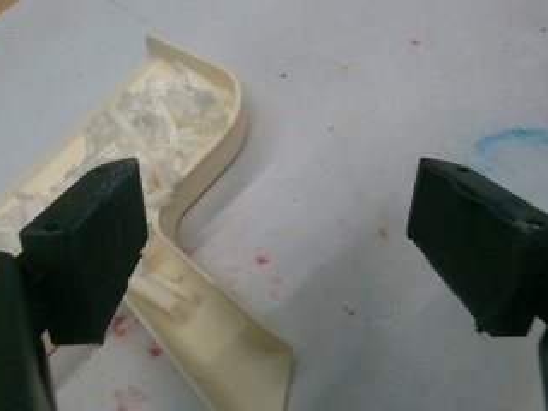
> Say the depth of the cream plastic dustpan at (213, 343). (Unit: cm) Round it.
13cm.
> Quick one: depth of the spot at pixel (523, 381), in cm? Round it.
10cm.
> Find the depth of the spot at pixel (425, 279). (Unit: cm) Round it.
12cm.
